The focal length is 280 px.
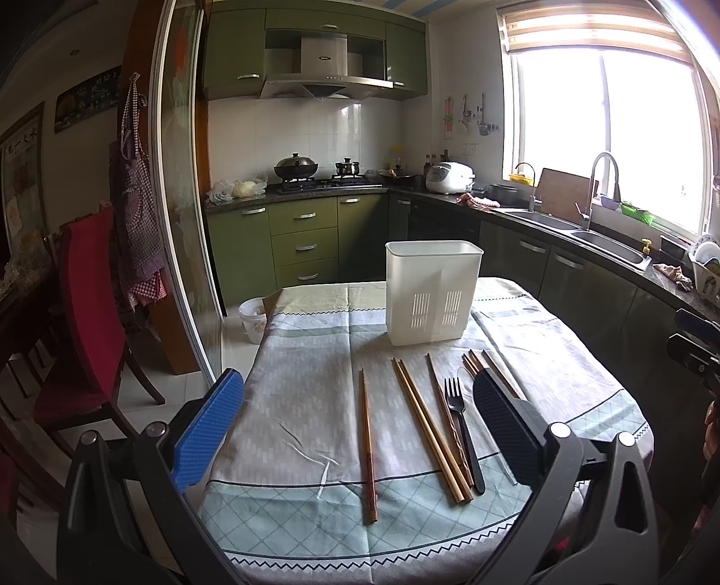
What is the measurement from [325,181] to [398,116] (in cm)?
103.8

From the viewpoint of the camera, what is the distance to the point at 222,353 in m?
1.42

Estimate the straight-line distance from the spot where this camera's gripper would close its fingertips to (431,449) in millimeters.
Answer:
216

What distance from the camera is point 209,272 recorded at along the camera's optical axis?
1542 mm

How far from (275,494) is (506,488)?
0.793 ft

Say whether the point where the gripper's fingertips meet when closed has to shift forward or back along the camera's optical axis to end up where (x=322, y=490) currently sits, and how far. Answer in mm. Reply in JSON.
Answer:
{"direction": "forward", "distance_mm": 98}

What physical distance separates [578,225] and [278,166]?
191.1 centimetres

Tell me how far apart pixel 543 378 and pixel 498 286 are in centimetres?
33.3

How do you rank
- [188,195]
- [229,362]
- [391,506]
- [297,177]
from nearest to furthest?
1. [391,506]
2. [188,195]
3. [229,362]
4. [297,177]

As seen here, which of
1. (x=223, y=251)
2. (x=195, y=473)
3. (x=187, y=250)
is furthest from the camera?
(x=223, y=251)

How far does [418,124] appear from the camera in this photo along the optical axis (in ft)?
6.71

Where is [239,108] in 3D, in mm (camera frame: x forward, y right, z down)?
(1664, -930, -1465)

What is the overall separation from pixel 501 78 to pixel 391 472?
2141 mm

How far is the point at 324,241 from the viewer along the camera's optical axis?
1.90 meters

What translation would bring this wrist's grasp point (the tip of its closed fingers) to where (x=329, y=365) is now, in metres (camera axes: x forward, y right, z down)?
(0.277, -0.043, 0.071)

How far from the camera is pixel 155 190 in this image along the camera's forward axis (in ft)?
2.03

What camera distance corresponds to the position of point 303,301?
58.0 centimetres

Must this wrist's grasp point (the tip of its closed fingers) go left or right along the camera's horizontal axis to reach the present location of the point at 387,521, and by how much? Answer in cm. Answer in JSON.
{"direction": "right", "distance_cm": 2.8}

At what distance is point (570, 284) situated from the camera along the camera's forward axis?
2.709ft

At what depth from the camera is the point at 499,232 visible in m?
1.11

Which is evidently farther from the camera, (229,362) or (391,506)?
(229,362)

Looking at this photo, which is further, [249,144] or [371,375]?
[249,144]

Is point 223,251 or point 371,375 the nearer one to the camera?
point 371,375

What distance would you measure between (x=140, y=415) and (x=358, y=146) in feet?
8.30

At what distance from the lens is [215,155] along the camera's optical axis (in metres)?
1.76

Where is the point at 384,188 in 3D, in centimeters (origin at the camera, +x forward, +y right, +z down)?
(187.6, 19.1, -76.3)

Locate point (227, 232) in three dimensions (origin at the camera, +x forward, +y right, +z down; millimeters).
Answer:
(1584, -826, -393)
